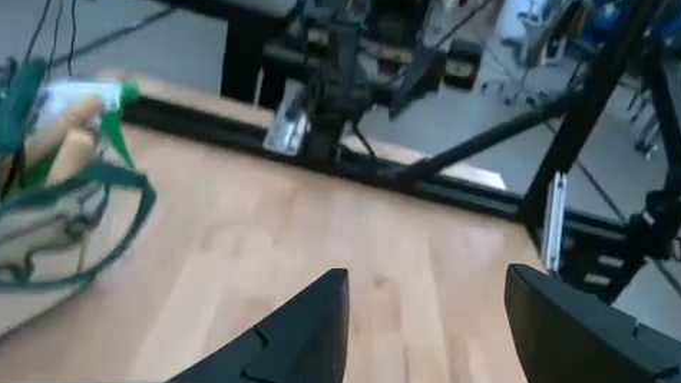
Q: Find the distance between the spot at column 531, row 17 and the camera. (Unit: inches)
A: 194.7 inches
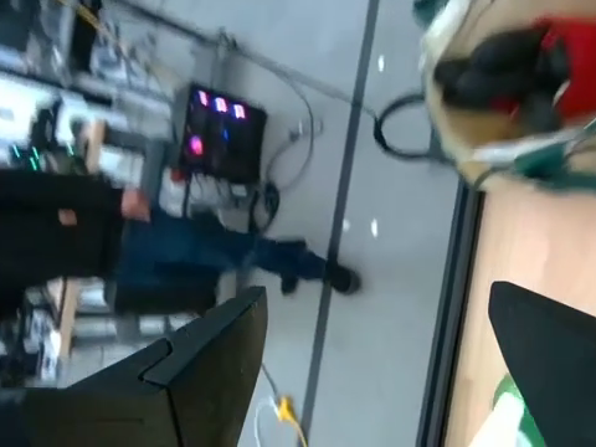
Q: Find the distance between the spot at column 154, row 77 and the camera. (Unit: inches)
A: 119.8 inches
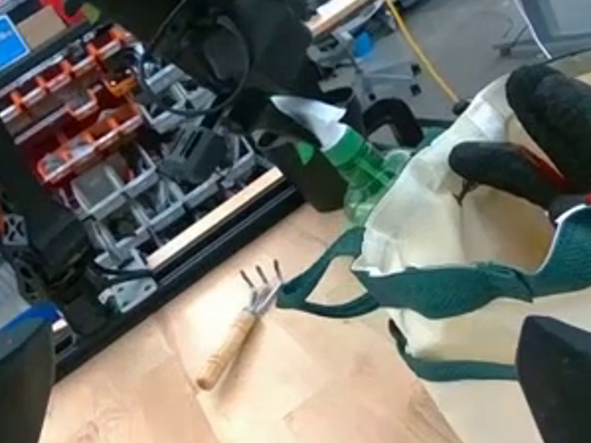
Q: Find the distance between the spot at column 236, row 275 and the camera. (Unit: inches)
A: 27.5 inches
